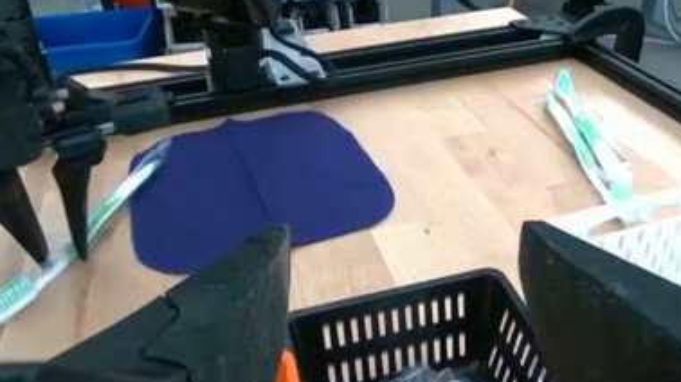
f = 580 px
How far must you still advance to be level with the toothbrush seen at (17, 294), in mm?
214

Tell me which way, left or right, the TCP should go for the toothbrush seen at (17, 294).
left

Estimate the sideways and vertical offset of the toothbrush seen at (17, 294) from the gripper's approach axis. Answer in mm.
221 left and 163 down

